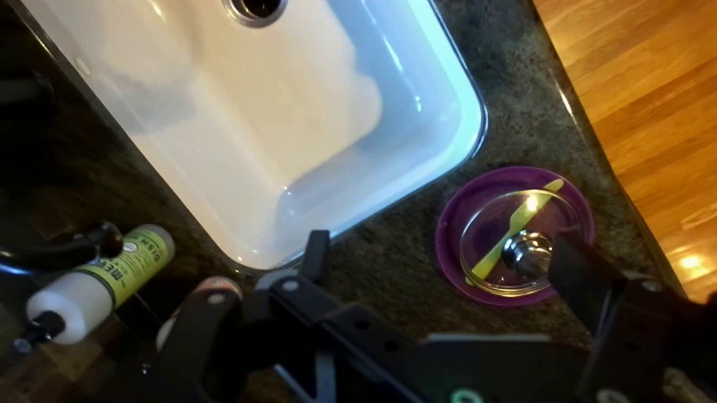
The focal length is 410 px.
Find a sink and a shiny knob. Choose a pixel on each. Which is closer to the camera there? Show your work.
Sink: pixel (425, 140), depth ≈ 60.8 cm
Shiny knob: pixel (528, 254), depth ≈ 48.1 cm
Depths: 48.1 < 60.8
Closer: shiny knob
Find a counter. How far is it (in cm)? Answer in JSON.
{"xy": [387, 269], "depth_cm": 55.1}
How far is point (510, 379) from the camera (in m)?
0.084
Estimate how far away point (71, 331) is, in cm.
40.9
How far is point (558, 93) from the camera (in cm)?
45.9
